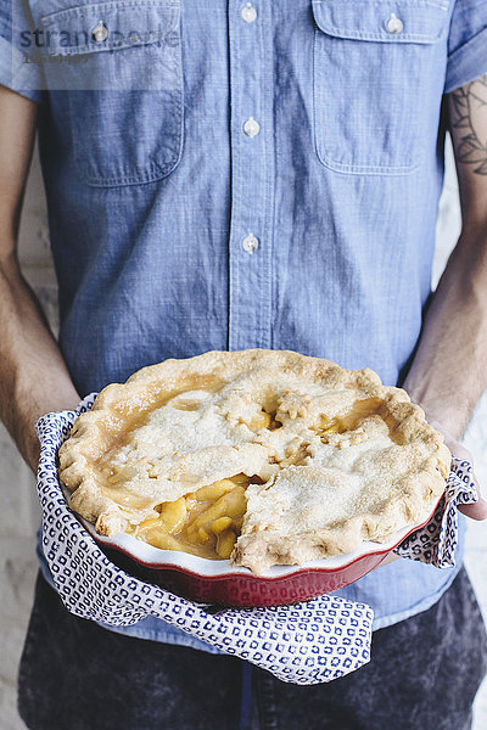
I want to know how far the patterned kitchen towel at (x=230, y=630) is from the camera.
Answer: 71.7 cm
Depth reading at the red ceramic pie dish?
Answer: 71.3 cm
